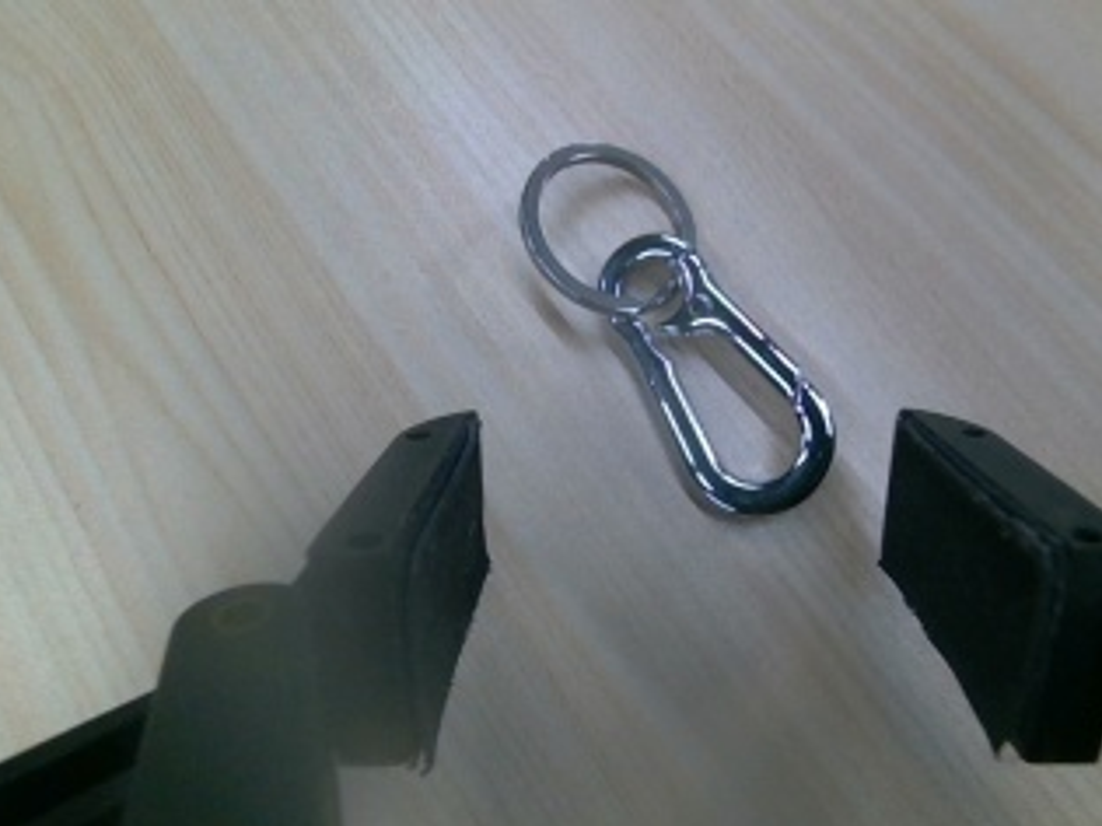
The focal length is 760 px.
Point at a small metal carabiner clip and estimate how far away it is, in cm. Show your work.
Pixel: (708, 316)
Endpoints: (553, 154), (804, 499)
Apparent size = sqrt((804 - 553)^2 + (499 - 154)^2) = 427 px
Physical size ≈ 7.2 cm
Distance = focal length * physical size / apparent size = 760 * 7.2 / 427 = 12.8 cm
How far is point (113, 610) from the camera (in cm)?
12.0
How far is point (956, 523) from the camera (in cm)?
8.1
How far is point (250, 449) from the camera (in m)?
0.125
